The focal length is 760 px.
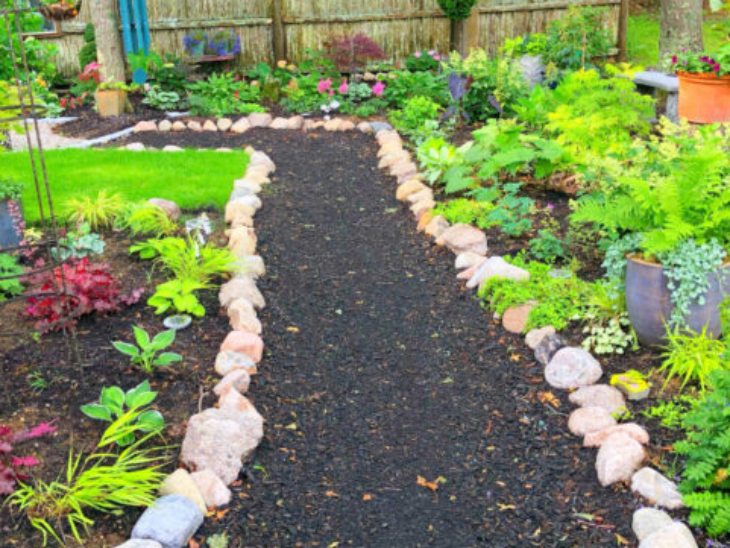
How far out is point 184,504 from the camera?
2596 mm

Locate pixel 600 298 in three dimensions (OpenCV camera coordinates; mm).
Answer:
(1151, 117, 3831)

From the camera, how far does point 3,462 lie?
2642mm

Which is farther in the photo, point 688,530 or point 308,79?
point 308,79

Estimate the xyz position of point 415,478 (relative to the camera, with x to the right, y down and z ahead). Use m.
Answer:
(0.19, 0.78, 2.97)

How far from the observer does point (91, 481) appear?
257 centimetres

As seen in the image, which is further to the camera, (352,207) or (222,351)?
(352,207)

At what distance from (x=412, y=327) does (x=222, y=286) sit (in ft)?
3.53

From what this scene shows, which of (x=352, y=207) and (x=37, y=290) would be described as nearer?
(x=37, y=290)

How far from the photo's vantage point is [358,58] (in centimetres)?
1039

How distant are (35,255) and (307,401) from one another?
2.19 meters

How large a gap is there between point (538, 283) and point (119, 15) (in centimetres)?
796

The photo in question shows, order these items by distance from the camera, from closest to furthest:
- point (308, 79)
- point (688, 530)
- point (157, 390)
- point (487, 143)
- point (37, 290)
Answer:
point (688, 530) → point (157, 390) → point (37, 290) → point (487, 143) → point (308, 79)

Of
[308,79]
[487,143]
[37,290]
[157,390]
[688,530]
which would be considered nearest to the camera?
[688,530]

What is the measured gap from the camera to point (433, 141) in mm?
6255

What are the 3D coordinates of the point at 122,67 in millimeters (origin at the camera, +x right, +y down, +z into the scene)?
(-3188, -2709, 9769)

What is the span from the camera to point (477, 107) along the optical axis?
25.3 ft

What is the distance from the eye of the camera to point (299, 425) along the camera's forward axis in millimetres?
3266

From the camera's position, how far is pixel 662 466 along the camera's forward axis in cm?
287

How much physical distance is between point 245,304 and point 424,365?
3.23 ft

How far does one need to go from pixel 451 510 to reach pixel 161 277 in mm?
2360

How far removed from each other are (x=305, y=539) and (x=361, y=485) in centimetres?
37

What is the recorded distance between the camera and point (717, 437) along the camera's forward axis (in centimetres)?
259
